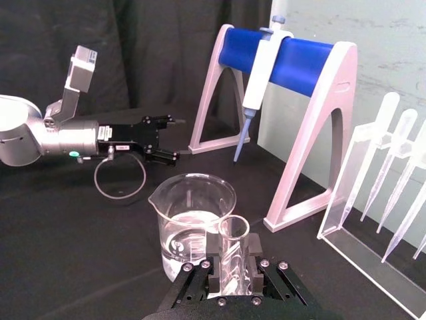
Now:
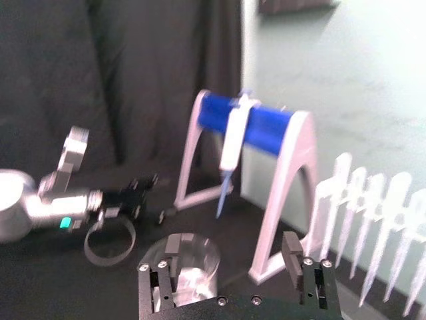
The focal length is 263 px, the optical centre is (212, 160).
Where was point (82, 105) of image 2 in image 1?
[94, 38]
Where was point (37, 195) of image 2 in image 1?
[43, 121]
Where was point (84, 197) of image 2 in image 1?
[93, 130]
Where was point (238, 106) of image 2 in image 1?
[269, 34]
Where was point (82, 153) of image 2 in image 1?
[90, 72]
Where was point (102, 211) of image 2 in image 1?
[111, 146]
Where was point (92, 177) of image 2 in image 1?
[104, 117]
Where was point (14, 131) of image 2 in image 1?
[23, 61]
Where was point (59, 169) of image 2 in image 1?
[65, 92]
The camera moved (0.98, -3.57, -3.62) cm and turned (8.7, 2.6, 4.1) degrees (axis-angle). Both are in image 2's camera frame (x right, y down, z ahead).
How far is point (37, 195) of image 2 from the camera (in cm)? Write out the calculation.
In image 1: (43, 121)
Lens distortion: small
Corrected for the turn = (43, 121) rotated by (-8.7, -2.6, -4.1) degrees = (26, 173)
Disparity in y = 173 - 195 = -22 px
Pixels from centre = 173 - 160 = 13 px
Depth = (focal length * move down - pixels from centre * move ahead) / disparity = (263 * (-3.57) - 13 * (-3.62)) / (-22) = (-938.91 - (-47.06)) / (-22) = -891.85 / (-22) = 40.5 cm
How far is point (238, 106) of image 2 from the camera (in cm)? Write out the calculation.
In image 1: (269, 34)
Lens distortion: small
Corrected for the turn = (269, 34) rotated by (-8.7, -2.6, -4.1) degrees = (247, 78)
Disparity in y = 78 - 106 = -28 px
Pixels from centre = 78 - 160 = -82 px
Depth = (focal length * move down - pixels from centre * move ahead) / disparity = (263 * (-3.57) - (-82) * (-3.62)) / (-28) = (-938.91 - 296.84) / (-28) = -1235.75 / (-28) = 44.1 cm
